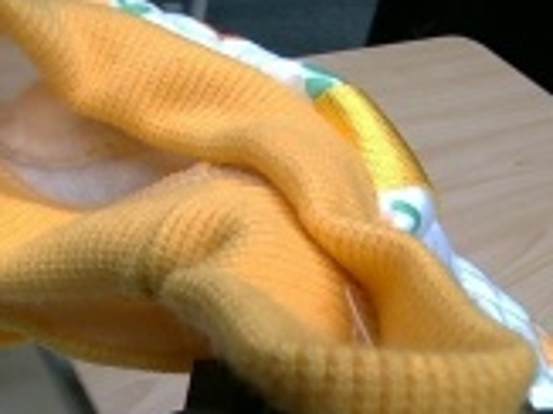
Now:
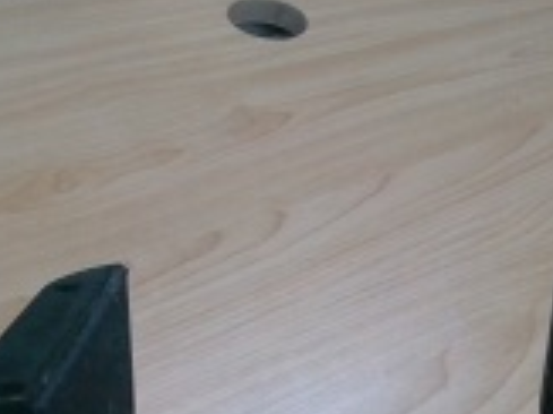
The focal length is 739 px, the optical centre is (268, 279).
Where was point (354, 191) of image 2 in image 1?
hidden
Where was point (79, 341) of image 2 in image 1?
on the gripper
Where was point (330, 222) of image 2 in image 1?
hidden
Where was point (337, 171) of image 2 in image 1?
hidden
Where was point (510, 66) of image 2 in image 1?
[516, 174]
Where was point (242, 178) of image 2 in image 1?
hidden
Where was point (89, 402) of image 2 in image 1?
on the gripper
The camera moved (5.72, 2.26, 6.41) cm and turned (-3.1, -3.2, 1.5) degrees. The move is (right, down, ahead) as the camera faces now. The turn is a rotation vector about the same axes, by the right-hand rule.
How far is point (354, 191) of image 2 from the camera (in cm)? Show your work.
Match in image 1: hidden, so can't triangulate
Depth by eye ≈ 35.4 cm
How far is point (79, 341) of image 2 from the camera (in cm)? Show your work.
Match in image 1: it moves with the camera, so can't triangulate
Depth by eye ≈ 8.0 cm
